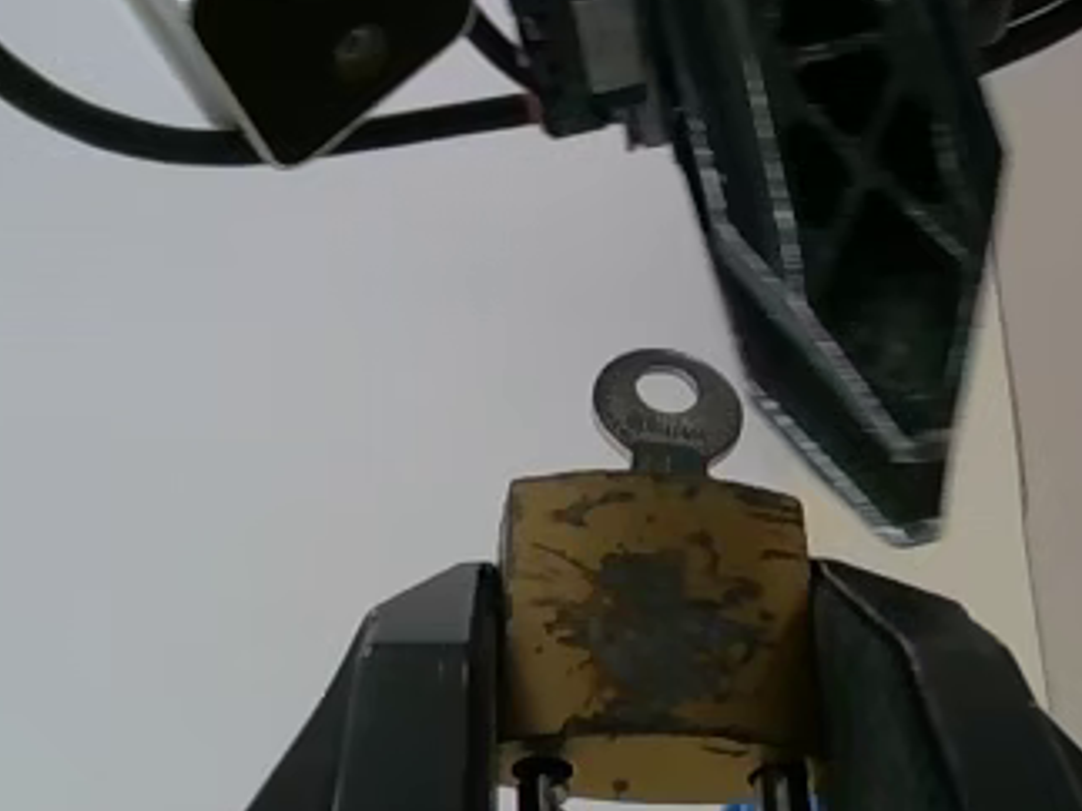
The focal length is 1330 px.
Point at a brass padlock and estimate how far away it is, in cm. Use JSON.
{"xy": [654, 578], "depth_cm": 9.3}
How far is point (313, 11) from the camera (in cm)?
16.1
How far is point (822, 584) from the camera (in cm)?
9.8
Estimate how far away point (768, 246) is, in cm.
10.8
